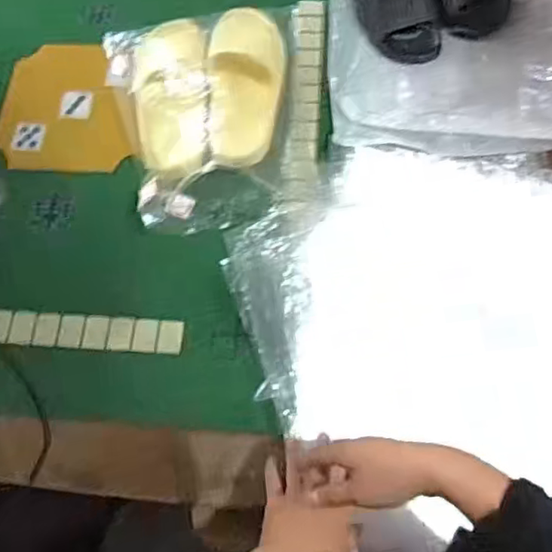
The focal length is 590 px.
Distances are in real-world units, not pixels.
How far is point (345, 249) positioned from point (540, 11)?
1.494 feet

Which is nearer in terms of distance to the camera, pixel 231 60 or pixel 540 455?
pixel 540 455

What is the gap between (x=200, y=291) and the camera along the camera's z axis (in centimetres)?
71.6

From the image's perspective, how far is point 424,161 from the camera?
0.738 meters

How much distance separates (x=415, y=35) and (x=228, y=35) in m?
0.266

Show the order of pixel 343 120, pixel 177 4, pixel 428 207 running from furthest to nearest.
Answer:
pixel 177 4
pixel 343 120
pixel 428 207

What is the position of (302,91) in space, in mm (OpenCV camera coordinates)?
(36, -256, 803)

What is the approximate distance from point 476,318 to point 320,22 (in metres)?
0.475

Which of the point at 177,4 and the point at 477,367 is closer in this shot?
the point at 477,367

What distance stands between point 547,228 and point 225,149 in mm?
405

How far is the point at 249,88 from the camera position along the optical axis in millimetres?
775

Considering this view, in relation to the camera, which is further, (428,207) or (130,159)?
(130,159)

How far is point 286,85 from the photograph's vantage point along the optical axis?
0.808 meters

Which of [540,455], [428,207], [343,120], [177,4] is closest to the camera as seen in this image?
[540,455]

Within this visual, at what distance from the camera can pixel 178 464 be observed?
2.225ft

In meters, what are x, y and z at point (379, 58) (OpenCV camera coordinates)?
(0.147, -0.310, 0.823)

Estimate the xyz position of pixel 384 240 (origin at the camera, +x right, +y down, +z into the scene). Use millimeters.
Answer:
(128, -44, 697)

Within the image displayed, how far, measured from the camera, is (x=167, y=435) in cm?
69.1

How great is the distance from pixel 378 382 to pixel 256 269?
0.628 feet

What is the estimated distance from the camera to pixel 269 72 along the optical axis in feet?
2.560

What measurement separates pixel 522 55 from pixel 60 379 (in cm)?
71.9

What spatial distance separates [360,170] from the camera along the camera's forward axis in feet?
2.416

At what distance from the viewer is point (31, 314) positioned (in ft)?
2.391
